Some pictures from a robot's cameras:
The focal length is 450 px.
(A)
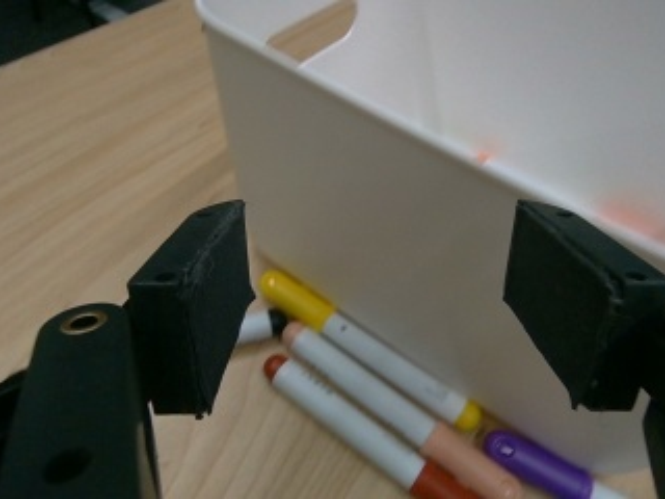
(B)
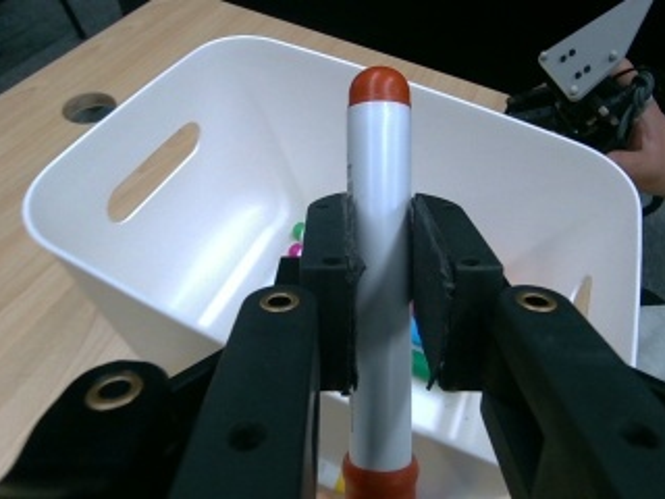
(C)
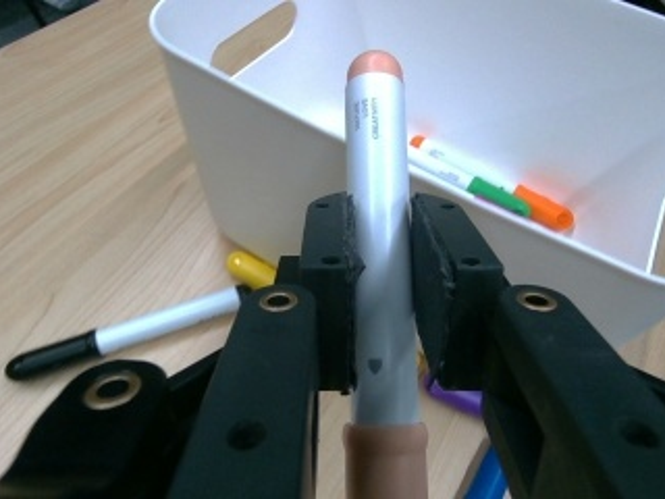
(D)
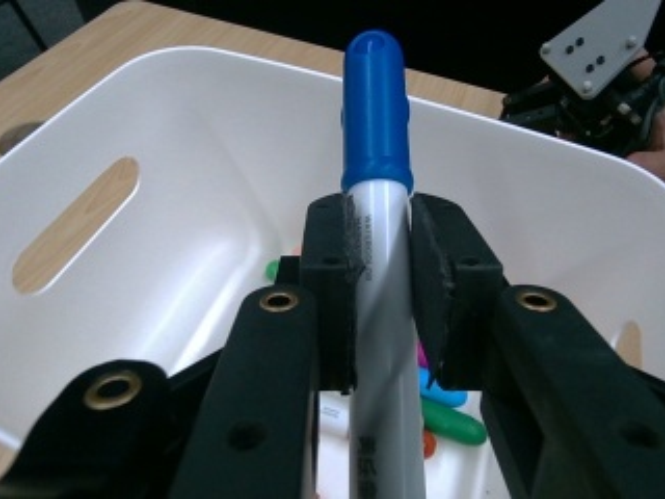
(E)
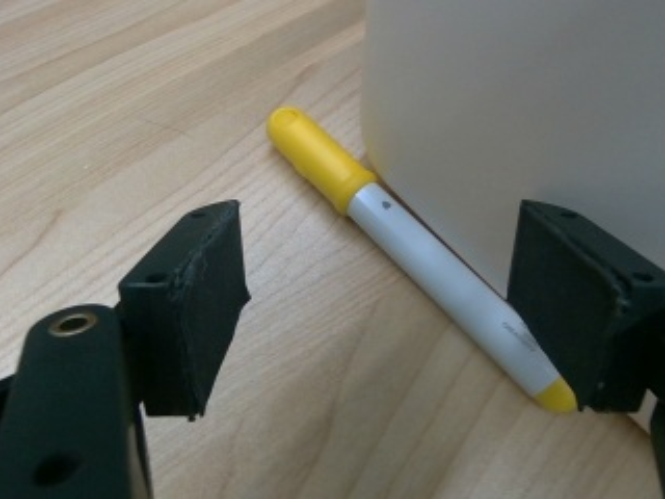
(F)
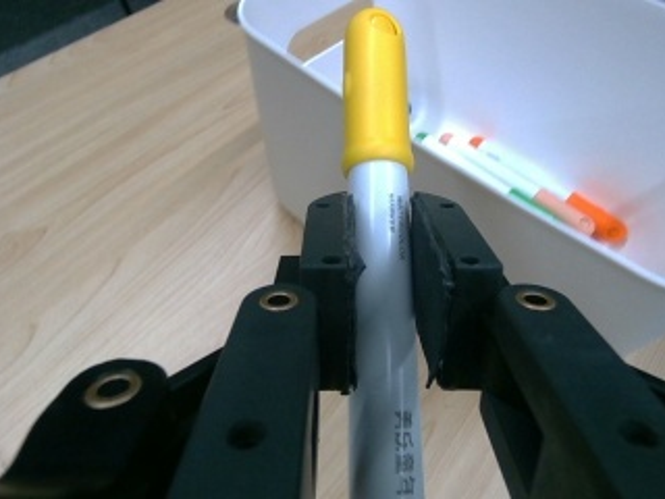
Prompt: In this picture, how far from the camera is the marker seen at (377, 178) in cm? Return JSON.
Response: {"result_cm": 11.5}

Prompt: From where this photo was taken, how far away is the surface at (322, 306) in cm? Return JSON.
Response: {"result_cm": 8.4}

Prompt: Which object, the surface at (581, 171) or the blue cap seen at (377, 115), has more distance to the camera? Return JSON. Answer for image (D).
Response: {"result": "surface at (581, 171)"}

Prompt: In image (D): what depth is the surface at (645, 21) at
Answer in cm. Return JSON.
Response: {"result_cm": 24.9}

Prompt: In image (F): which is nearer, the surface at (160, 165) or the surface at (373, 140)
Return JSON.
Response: {"result": "surface at (373, 140)"}

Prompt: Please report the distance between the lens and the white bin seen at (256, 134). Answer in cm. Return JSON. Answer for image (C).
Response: {"result_cm": 19.0}

